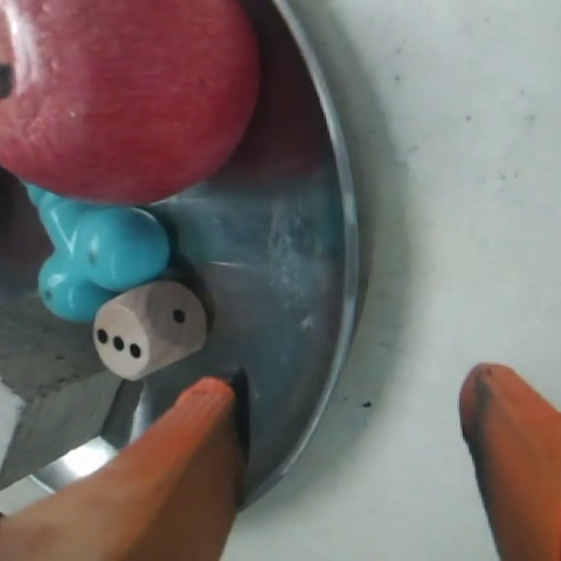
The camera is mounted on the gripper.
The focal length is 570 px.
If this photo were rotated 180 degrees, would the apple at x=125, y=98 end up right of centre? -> Yes.
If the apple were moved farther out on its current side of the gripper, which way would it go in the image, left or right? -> Left.
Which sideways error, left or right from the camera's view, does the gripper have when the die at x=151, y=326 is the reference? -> Right.
